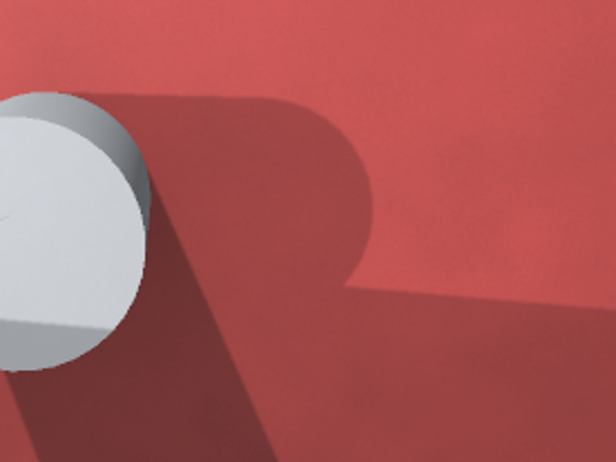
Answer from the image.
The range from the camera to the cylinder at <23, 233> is 235 millimetres.
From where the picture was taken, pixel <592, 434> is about 316 millimetres away.
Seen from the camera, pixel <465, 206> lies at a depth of 303 millimetres.
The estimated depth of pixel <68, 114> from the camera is 252 millimetres.
